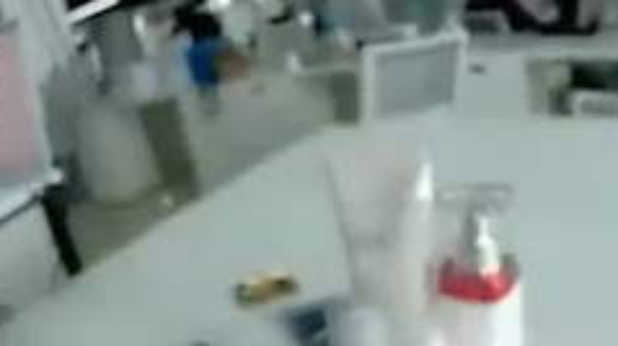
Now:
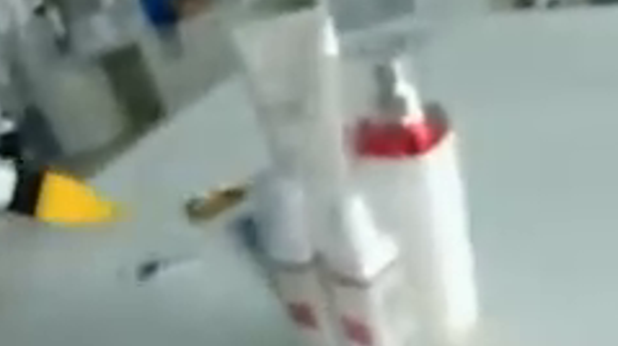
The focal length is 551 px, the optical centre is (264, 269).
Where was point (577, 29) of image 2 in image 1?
[617, 140]
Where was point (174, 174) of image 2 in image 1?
[223, 255]
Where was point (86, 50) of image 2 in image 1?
[125, 97]
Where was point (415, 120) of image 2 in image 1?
[492, 269]
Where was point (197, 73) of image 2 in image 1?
[236, 143]
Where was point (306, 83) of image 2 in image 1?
[394, 222]
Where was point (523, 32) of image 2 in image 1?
[566, 140]
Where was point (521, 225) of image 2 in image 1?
out of view
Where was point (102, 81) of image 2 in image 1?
[138, 131]
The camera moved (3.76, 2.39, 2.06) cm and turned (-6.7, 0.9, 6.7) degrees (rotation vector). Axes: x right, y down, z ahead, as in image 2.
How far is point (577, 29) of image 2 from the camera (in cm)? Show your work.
Same point in image 1: (617, 140)
Lens distortion: too large to triangulate
Depth: about 71.1 cm
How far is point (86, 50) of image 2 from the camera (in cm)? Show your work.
Same point in image 1: (125, 97)
Lens distortion: too large to triangulate
Depth: about 331.4 cm
